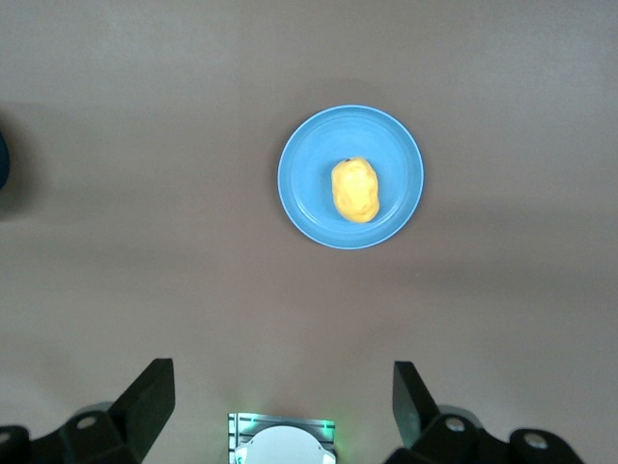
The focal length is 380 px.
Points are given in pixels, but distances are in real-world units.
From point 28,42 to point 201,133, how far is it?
25.1 centimetres

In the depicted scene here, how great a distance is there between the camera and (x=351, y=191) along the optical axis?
489 millimetres

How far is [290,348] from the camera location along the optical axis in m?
0.624

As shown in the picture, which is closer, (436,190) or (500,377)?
(436,190)

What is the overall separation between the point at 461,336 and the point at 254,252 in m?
0.360

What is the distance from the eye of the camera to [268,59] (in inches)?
19.21

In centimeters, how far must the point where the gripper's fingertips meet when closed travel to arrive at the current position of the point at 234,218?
41.6

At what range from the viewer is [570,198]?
529mm

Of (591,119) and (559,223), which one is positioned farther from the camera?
(559,223)

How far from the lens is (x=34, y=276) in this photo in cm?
59.9

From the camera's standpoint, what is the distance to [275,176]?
1.759 ft

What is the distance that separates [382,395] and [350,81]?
1.680 feet

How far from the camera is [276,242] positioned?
567 millimetres

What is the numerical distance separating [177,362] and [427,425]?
2.018ft

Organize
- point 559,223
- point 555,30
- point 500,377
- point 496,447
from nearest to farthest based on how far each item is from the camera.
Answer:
point 496,447, point 555,30, point 559,223, point 500,377

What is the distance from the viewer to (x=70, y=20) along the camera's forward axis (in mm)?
482

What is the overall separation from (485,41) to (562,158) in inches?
7.61

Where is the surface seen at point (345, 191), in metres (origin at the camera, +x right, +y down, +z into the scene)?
(0.044, -0.055, 0.492)

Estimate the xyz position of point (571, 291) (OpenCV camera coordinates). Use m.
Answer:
(0.402, 0.090, 0.573)

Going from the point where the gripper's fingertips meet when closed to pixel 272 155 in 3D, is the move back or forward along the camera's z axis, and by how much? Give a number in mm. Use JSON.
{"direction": "forward", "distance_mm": 363}

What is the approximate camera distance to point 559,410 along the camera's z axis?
64.2 cm

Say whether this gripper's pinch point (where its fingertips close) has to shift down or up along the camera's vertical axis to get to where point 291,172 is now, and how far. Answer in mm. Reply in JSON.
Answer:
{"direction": "up", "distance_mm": 145}

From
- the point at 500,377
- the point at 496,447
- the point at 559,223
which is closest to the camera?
the point at 496,447

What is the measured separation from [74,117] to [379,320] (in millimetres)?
541

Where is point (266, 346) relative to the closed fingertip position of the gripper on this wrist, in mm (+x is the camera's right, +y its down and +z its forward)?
(-63, 129, 460)

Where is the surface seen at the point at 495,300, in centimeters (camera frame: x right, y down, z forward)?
(28.9, 10.4, 58.2)

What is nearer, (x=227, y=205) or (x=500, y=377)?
(x=227, y=205)
